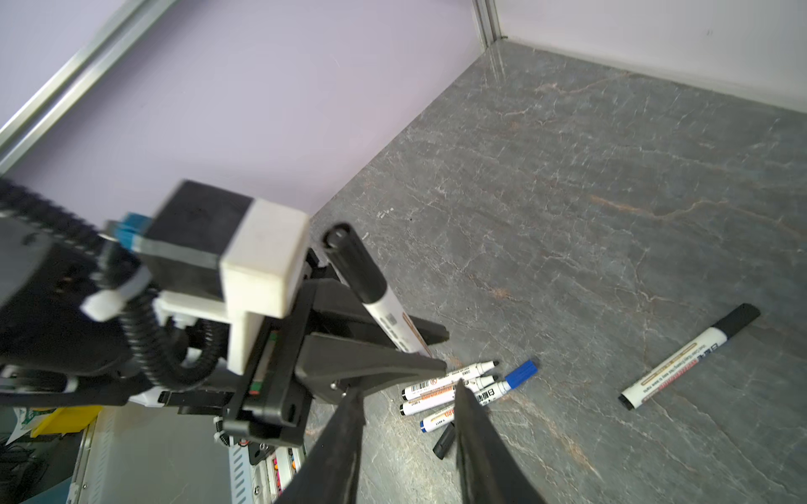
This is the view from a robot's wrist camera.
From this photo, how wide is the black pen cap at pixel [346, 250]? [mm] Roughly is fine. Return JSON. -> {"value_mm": 12}
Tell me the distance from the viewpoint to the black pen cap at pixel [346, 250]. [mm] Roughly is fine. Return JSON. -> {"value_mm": 97}
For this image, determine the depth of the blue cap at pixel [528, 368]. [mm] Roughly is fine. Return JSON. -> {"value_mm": 306}
